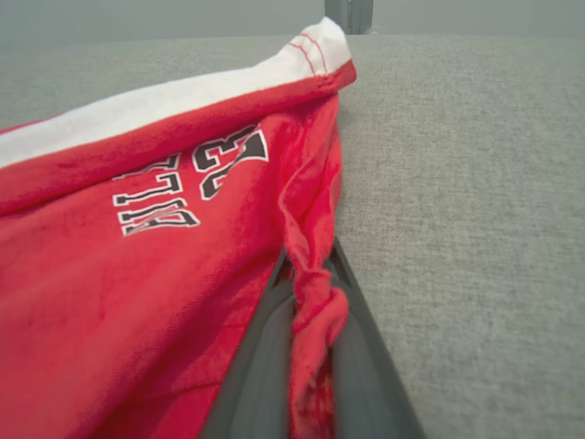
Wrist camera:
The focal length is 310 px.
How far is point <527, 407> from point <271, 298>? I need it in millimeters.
Just about 68 millimeters.
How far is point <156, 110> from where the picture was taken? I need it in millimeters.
It's 118 millimeters away.
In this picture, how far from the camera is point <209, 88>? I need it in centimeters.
The camera is 12 centimeters from point <209, 88>.
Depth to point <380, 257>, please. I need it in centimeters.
Approximately 10 centimeters.
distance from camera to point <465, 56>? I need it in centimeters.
It's roughly 17 centimeters from the lens.
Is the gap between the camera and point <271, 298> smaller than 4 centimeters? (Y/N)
N.
